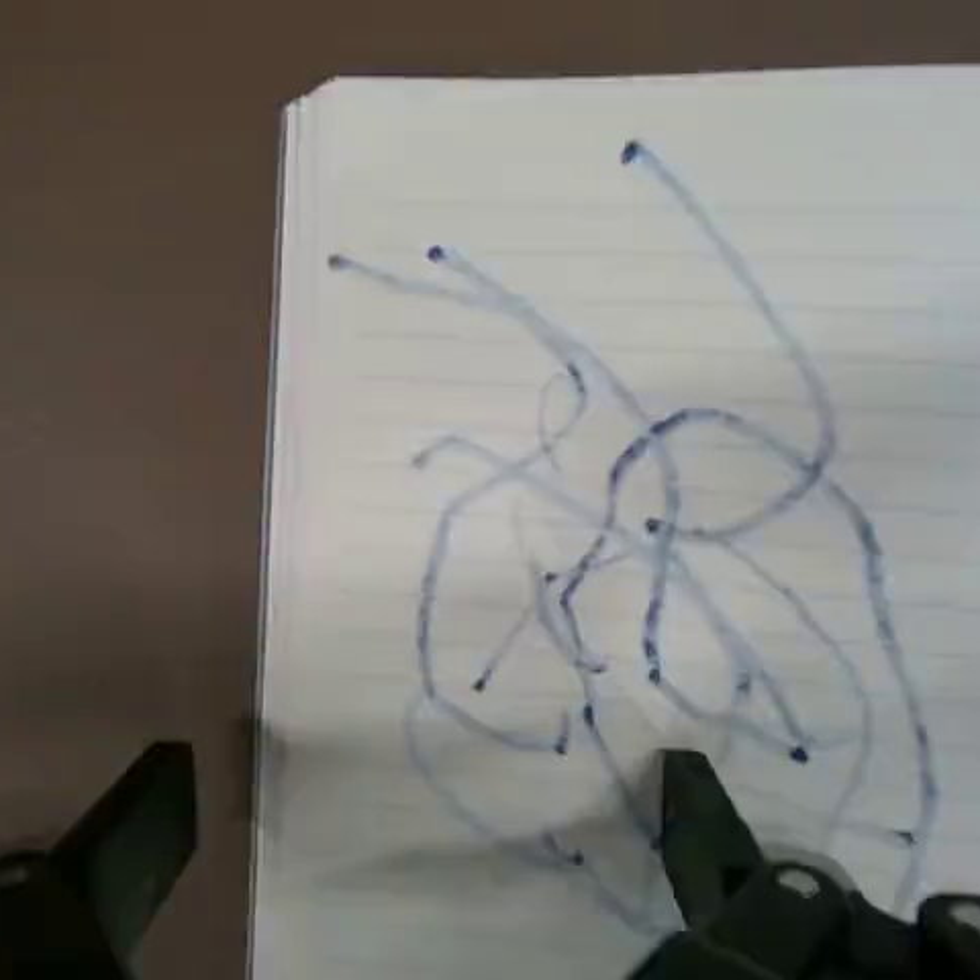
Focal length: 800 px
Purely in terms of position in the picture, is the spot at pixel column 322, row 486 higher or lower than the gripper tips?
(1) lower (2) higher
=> (2) higher
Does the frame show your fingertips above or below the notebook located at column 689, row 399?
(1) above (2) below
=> (2) below
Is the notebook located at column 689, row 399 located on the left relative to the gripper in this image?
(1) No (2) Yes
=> (1) No
